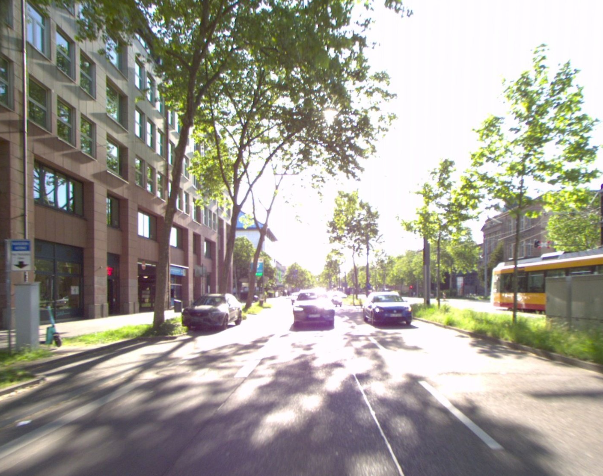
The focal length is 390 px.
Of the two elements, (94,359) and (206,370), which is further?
(94,359)

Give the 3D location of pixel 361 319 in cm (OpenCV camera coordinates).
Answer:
(278, 376, 1738)

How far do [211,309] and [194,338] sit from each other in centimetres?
223

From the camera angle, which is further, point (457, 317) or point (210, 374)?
point (457, 317)

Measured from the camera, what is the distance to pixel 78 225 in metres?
20.7

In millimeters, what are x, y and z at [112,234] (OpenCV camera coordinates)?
(-11263, -52, 23889)

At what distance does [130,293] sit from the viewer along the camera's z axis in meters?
24.7

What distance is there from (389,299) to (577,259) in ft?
32.1

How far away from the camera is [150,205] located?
2843 centimetres

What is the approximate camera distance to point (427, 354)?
27.2ft

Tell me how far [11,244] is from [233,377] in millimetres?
6040

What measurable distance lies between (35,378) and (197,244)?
3295 cm

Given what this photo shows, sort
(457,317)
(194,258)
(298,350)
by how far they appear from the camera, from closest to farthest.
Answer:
(298,350) → (457,317) → (194,258)

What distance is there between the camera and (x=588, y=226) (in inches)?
1673

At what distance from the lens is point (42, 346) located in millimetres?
9994

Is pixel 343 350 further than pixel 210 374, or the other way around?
pixel 343 350

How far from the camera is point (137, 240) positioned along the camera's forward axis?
26299 millimetres

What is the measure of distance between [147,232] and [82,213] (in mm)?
8133

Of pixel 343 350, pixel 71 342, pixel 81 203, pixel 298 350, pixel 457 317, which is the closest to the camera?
pixel 343 350

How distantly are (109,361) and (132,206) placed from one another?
19.0 m

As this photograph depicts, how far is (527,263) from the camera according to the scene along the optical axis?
23196 mm

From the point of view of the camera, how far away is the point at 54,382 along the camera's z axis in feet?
23.7

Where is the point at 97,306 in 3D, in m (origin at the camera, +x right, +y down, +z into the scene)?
(-10.94, 3.74, 20.94)
